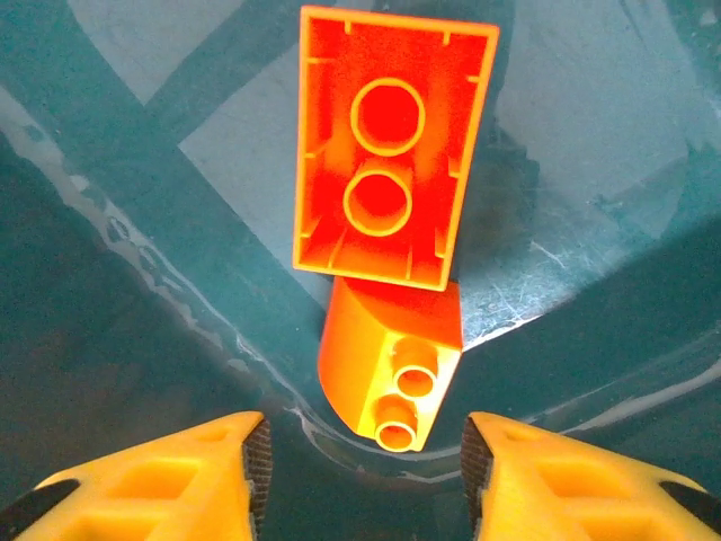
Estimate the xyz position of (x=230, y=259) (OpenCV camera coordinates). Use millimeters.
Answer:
(-37, -2, 122)

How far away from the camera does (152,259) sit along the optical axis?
0.402 ft

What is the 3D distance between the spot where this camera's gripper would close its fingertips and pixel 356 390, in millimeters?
10

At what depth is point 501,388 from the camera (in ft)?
0.42

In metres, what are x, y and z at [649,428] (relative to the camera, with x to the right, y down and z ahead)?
(0.073, 0.041, 0.111)

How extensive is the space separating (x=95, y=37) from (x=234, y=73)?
3.4 centimetres

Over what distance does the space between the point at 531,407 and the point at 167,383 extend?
0.335 ft

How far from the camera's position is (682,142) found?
0.09 metres

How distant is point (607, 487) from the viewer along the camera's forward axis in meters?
0.07

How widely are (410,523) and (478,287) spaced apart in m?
0.07

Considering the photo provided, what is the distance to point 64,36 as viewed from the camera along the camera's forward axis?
0.10 metres

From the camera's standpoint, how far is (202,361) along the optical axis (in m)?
0.12

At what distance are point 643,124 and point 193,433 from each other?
108mm

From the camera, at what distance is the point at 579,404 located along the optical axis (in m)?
0.12

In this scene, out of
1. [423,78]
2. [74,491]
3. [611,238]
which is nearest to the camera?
[74,491]

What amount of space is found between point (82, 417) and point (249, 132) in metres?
0.07

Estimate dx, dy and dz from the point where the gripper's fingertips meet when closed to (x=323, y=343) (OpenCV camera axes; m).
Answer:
(-0.011, -0.015, 0.020)

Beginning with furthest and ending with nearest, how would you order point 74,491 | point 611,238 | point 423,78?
point 611,238
point 423,78
point 74,491

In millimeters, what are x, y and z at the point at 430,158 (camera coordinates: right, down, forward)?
(13, -22, 89)

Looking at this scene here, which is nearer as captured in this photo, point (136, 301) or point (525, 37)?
point (525, 37)

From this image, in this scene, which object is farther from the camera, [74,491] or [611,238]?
[611,238]

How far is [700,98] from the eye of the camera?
87 mm

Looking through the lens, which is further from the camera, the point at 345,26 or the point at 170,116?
the point at 170,116

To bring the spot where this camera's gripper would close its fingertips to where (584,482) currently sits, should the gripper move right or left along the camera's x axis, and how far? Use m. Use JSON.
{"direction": "right", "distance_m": 0.035}

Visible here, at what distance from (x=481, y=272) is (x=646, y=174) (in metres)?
0.04

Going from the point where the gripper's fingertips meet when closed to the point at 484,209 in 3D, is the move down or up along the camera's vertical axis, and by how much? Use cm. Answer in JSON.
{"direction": "up", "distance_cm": 4.9}

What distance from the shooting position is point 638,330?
110 mm
